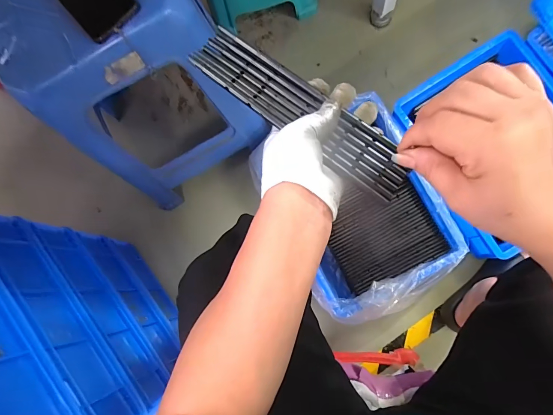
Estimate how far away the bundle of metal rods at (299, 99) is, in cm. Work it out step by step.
Opposite edges: (204, 46), (404, 185)
Actual span ≈ 22.8 cm
Span in the image = √((404 - 204)² + (185 - 46)²) = 244 px
Focal length ≈ 320 px
Distance = focal length × actual span / span in the image = 320 × 22.8 / 244 = 29.9 cm
